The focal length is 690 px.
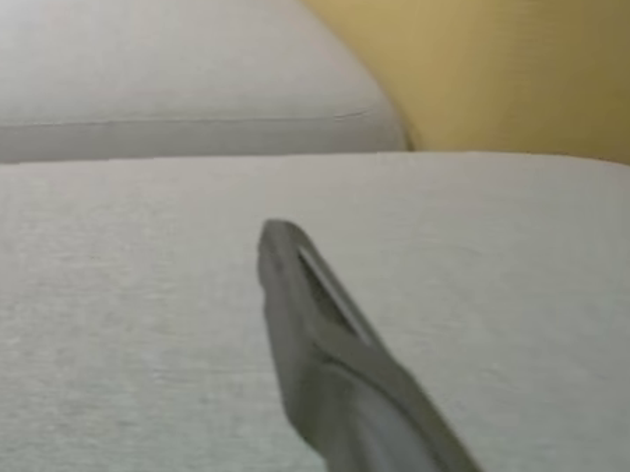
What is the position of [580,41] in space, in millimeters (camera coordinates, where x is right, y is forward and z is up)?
(184, 557, 141)

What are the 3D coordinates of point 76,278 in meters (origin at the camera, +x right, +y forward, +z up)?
(-0.098, 0.278, -0.019)

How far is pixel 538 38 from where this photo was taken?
0.562 metres

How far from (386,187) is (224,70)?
0.268 metres

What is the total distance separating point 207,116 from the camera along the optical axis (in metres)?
0.570

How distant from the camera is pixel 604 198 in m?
0.429

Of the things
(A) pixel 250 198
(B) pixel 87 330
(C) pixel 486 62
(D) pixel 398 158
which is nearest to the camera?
(B) pixel 87 330

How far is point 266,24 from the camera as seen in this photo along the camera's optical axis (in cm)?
74.4

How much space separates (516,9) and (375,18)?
22.6cm

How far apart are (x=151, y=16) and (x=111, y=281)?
49.9cm

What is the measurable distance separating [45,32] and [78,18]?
53 mm

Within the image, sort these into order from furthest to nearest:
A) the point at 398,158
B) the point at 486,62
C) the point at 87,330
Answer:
the point at 486,62 > the point at 398,158 > the point at 87,330

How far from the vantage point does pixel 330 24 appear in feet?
2.931

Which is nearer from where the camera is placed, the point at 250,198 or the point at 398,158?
the point at 250,198

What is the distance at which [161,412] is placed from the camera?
22.6cm

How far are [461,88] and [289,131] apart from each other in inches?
5.68

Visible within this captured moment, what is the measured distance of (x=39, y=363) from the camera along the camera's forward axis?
23.2 cm

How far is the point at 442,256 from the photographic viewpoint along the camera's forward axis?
1.114 ft

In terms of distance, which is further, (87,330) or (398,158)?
(398,158)

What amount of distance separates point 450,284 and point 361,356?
24.1 cm

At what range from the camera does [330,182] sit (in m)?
0.402

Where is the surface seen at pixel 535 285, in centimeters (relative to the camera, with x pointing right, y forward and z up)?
(8.9, 33.1, -2.0)
